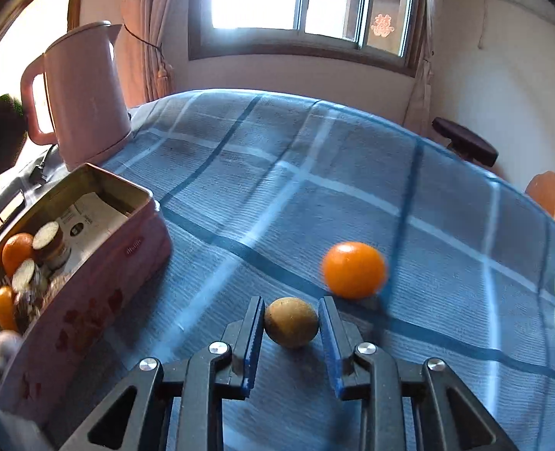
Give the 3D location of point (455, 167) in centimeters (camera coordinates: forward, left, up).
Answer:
(19.5, -18.9, 6.7)

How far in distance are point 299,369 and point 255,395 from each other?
1.09 inches

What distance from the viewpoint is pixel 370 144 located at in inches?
8.71

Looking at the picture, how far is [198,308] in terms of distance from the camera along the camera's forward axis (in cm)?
13.0

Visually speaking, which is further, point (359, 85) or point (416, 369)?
point (359, 85)

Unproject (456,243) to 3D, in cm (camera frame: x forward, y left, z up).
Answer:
(17.3, -16.6, -1.4)

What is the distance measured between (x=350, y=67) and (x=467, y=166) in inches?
56.56

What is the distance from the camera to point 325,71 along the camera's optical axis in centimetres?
117.6

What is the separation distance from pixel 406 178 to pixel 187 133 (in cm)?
26.5

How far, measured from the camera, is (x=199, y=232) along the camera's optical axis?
7.04 inches

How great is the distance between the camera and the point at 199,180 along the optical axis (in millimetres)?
226

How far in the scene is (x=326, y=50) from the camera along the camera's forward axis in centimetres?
107.8

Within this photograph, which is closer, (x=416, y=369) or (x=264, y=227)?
(x=416, y=369)

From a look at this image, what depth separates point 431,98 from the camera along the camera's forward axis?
64.87 inches

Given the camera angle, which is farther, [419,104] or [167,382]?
[419,104]

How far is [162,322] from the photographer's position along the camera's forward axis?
0.122m

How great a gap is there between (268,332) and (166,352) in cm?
6.2

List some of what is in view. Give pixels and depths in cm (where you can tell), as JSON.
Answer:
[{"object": "pink kettle", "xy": [87, 100]}, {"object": "tin box", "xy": [95, 285], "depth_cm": 10.3}, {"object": "small brown kiwi-like fruit", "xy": [292, 322], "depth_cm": 10.4}]
